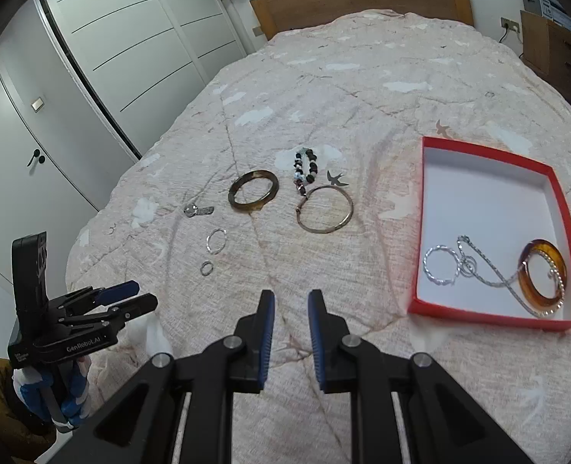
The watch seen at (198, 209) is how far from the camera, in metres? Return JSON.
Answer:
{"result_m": 0.373}
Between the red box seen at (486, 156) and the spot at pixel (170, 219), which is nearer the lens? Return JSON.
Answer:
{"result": "red box seen at (486, 156)"}
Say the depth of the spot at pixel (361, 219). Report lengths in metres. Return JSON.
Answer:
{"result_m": 0.248}
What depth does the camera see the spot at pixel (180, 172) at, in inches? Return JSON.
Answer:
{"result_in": 18.1}
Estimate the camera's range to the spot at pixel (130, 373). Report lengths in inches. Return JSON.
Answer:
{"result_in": 8.4}
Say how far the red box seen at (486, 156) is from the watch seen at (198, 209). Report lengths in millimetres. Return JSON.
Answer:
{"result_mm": 433}
